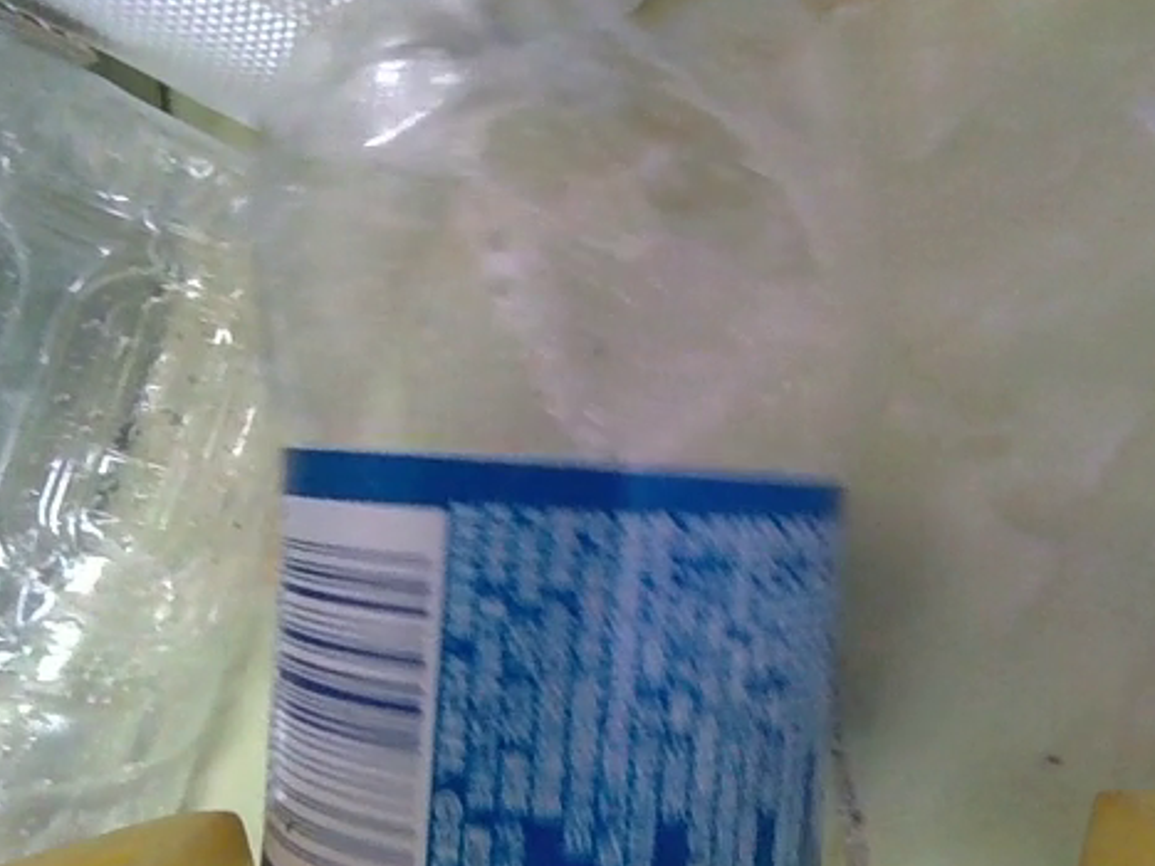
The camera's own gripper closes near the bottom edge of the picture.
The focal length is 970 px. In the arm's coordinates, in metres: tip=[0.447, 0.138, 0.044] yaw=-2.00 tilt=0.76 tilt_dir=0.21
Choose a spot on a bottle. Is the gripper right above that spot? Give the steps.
Bottle: pixel (124, 622)
Where the gripper would land: (668, 851)
Offset right in the image ≈ -0.079 m
Offset up in the image ≈ 0.023 m
Image right, in the arm's axes = (cos(yaw), sin(yaw)) = (cos(-2.00), sin(-2.00)) = (-0.416, -0.909)
Image up, in the arm's axes = (-sin(yaw), cos(yaw)) = (0.909, -0.416)
Move = offset right * image right + offset up * image up = -0.079 * (-0.416, -0.909) + 0.023 * (0.909, -0.416) = (0.054, 0.062) m
Target = tip + move = (0.447, 0.138) + (0.054, 0.062) = (0.501, 0.200) m
Length of the move = sqrt(0.054^2 + 0.062^2) = 0.082 m
Lined up (within 0.02 m)? 0.082 >= 0.02, so no
